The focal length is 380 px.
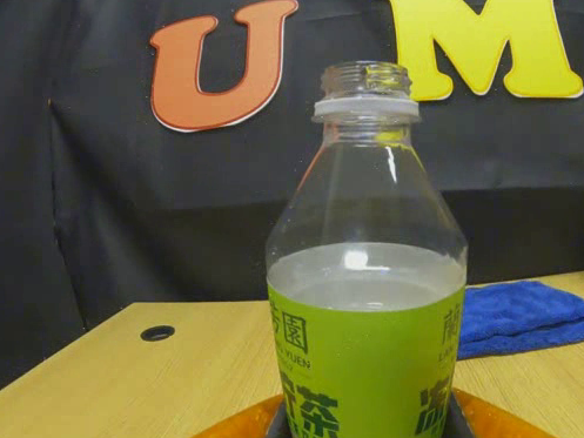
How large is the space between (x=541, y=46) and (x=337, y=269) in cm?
60.7

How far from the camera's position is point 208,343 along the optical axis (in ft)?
1.407

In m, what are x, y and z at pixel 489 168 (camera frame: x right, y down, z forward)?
(0.276, -0.087, 0.476)

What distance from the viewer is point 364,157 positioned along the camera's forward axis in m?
0.093

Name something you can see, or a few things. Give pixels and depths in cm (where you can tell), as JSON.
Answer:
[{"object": "folded blue cloth", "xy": [528, 314], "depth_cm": 32.1}, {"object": "clear water bottle", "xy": [367, 343]}]

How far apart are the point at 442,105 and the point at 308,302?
0.491 meters

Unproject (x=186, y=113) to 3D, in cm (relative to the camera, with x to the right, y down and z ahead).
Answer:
(-18.2, -20.0, 59.2)

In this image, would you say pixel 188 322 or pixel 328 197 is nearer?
pixel 328 197

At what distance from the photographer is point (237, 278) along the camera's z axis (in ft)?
1.961

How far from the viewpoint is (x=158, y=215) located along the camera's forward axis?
61.3 centimetres

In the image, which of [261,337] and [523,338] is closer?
[523,338]

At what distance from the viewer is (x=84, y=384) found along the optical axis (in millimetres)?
333

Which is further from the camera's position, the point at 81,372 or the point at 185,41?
the point at 185,41

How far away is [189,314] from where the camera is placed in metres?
0.542

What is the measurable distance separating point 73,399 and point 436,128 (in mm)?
588

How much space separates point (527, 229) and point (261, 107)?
1.493 feet

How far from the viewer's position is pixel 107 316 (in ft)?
2.235

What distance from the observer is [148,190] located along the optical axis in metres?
0.615
